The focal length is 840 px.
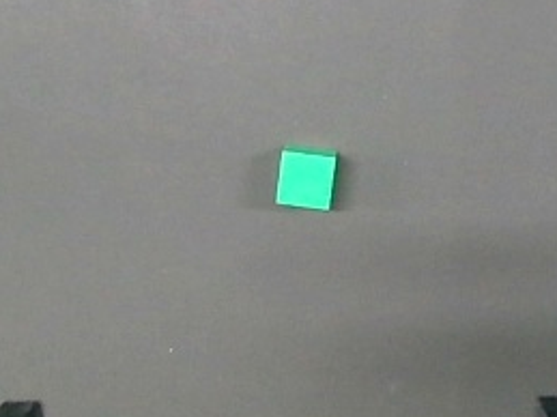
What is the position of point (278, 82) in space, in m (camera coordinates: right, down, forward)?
(0.001, -0.087, 0.569)

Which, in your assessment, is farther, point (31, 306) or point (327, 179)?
point (31, 306)

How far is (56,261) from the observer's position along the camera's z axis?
602mm

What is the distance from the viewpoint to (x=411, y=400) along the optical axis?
600 mm

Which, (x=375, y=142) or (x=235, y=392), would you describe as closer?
(x=375, y=142)

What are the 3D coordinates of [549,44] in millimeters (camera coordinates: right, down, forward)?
(185, -112, 548)

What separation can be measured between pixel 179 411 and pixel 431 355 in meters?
0.184

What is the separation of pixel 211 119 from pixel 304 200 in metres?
0.086

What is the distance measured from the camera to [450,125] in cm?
56.3

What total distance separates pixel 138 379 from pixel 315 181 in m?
0.193

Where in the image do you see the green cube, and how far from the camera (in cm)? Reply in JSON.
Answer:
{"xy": [306, 179], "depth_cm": 56.2}

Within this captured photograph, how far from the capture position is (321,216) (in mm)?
582

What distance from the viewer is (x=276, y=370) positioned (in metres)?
0.605

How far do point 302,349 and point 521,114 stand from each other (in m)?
0.225

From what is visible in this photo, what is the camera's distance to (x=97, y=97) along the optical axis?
57.9cm

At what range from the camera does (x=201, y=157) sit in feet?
1.910

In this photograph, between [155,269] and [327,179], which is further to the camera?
[155,269]

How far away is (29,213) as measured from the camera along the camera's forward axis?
598mm
